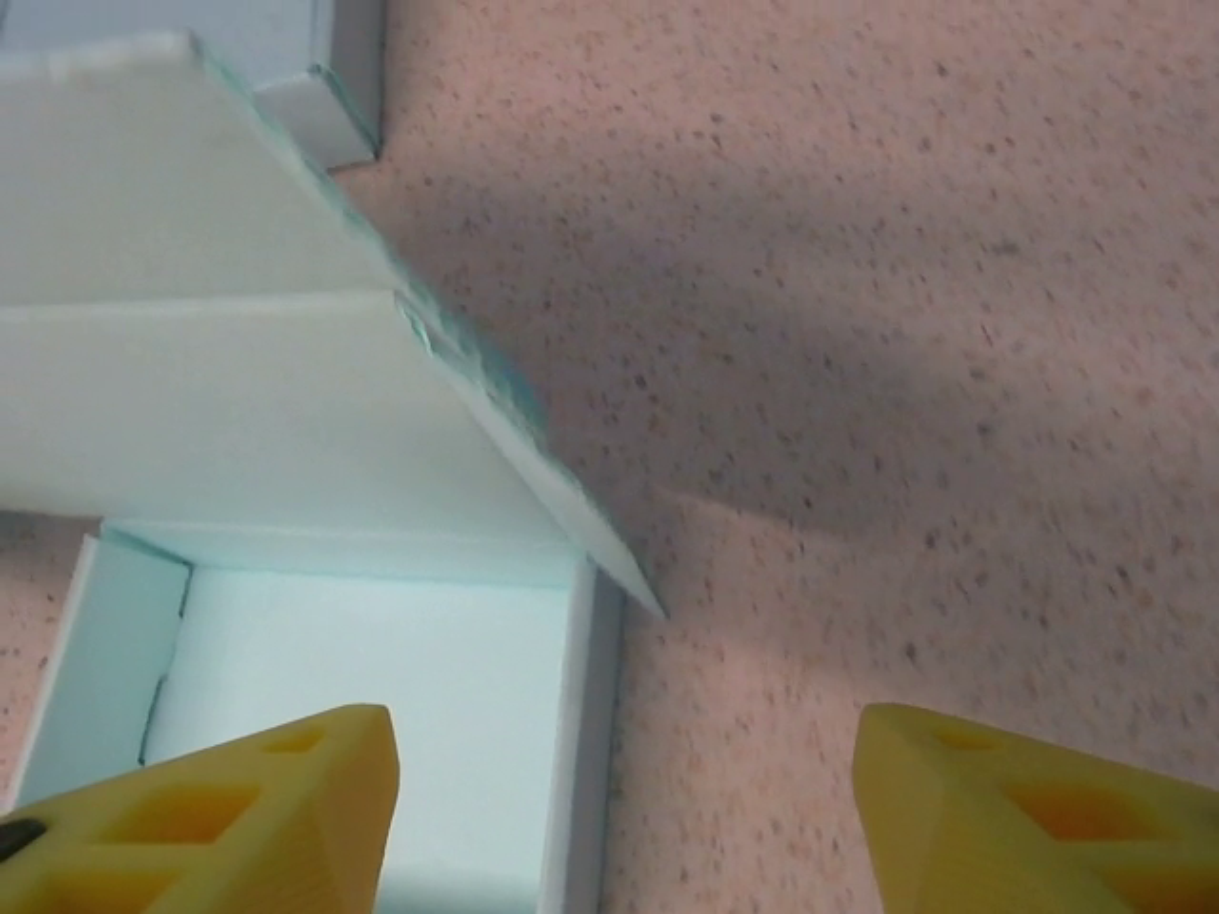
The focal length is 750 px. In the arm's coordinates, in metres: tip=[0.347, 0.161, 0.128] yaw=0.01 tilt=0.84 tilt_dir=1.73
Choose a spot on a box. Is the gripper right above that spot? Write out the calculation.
Box: pixel (339, 509)
Going straight down, the gripper lands at: (697, 747)
Error right in the image ≈ -0.076 m
Error up in the image ≈ 0.053 m
Image right, in the arm's axes = (cos(yaw), sin(yaw)) = (cos(0.01), sin(0.01)) = (1.000, 0.010)
Image up, in the arm's axes = (-sin(yaw), cos(yaw)) = (-0.010, 1.000)
Move = error right × image right + error up × image up = -0.076 × (1.000, 0.010) + 0.053 × (-0.010, 1.000) = (-0.077, 0.052) m
Target = tip + move = (0.347, 0.161) + (-0.077, 0.052) = (0.270, 0.213) m
Distance to move = √((-0.077)² + 0.052²) = 0.093 m
Lined up (within 0.02 m)? 0.093 ≥ 0.02, so no
